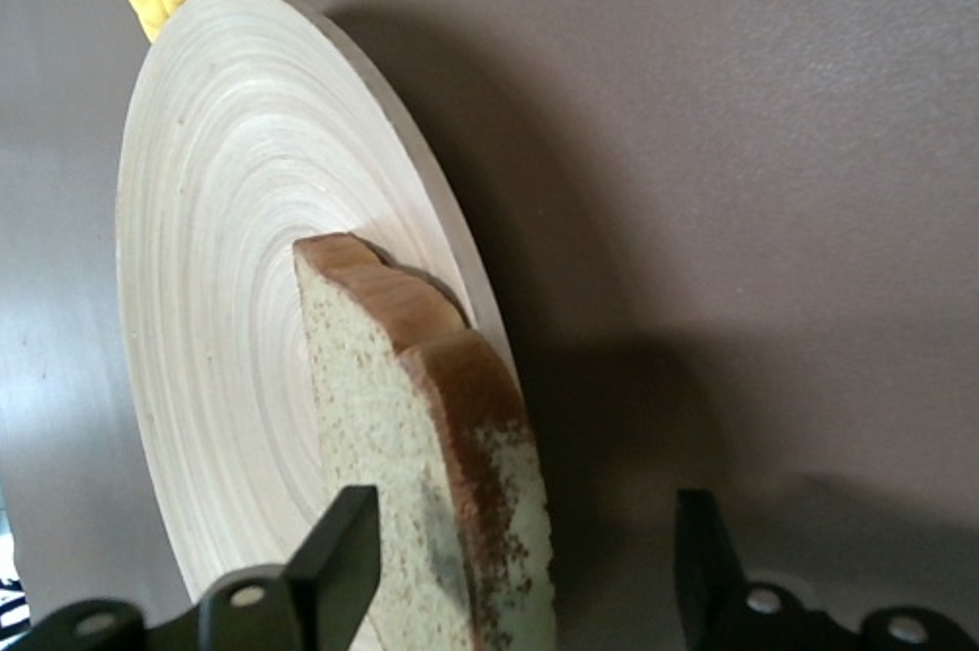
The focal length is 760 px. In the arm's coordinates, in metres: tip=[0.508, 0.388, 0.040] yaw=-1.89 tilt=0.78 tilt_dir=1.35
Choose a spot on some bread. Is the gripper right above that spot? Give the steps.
Bread: at (430, 462)
Spot straight below the gripper: (530, 523)
Offset right in the image: about -0.009 m
Offset up in the image: about 0.018 m
Image right, in the arm's axes = (cos(yaw), sin(yaw)) = (cos(-1.89), sin(-1.89)) = (-0.314, -0.949)
Image up, in the arm's axes = (-sin(yaw), cos(yaw)) = (0.949, -0.314)
Move = offset right * image right + offset up * image up = -0.009 * (-0.314, -0.949) + 0.018 * (0.949, -0.314) = (0.020, 0.003) m
Goal = tip + move = (0.508, 0.388) + (0.020, 0.003) = (0.528, 0.391) m
Distance to move = sqrt(0.020^2 + 0.003^2) = 0.02022 m
Lined up (within 0.02 m)? 0.02022 >= 0.02, so no
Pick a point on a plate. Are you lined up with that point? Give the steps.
Plate: at (227, 264)
Spot straight below the gripper: (530, 523)
Offset right in the image: about -0.224 m
Offset up in the image: about 0.023 m
Image right, in the arm's axes = (cos(yaw), sin(yaw)) = (cos(-1.89), sin(-1.89)) = (-0.314, -0.949)
Image up, in the arm's axes = (-sin(yaw), cos(yaw)) = (0.949, -0.314)
Move = offset right * image right + offset up * image up = -0.224 * (-0.314, -0.949) + 0.023 * (0.949, -0.314) = (0.092, 0.205) m
Goal = tip + move = (0.508, 0.388) + (0.092, 0.205) = (0.600, 0.593) m
Distance to move = sqrt(0.092^2 + 0.205^2) = 0.225 m
Lined up (within 0.02 m)? 0.225 >= 0.02, so no
